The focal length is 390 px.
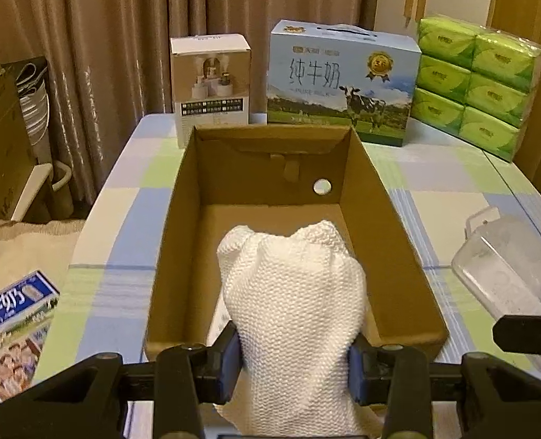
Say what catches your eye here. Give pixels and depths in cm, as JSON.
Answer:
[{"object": "white cloth", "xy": [293, 295], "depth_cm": 12.7}, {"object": "cardboard box", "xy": [401, 238], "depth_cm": 33.9}]

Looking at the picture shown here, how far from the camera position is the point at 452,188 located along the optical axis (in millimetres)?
632

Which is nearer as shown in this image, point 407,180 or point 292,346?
point 292,346

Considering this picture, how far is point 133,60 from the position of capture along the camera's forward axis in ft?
4.74

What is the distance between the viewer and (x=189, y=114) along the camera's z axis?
65.8cm

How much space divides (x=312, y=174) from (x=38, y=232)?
774mm

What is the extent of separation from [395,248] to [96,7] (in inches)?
60.15

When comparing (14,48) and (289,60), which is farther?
(14,48)

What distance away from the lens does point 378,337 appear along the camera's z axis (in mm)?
391

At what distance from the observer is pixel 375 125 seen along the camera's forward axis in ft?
2.35

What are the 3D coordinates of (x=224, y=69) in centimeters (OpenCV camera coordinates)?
(-8.0, -25.3, 62.4)

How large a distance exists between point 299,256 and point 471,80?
0.76 metres

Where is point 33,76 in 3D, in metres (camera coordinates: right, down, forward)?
(-0.910, -0.551, 1.220)

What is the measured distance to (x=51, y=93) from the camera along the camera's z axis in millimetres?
1414

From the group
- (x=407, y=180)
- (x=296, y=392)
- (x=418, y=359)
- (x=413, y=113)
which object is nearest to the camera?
(x=418, y=359)

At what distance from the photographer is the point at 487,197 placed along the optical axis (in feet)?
2.02

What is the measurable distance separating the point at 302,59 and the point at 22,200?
1.02 metres

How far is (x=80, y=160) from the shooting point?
1.64 meters
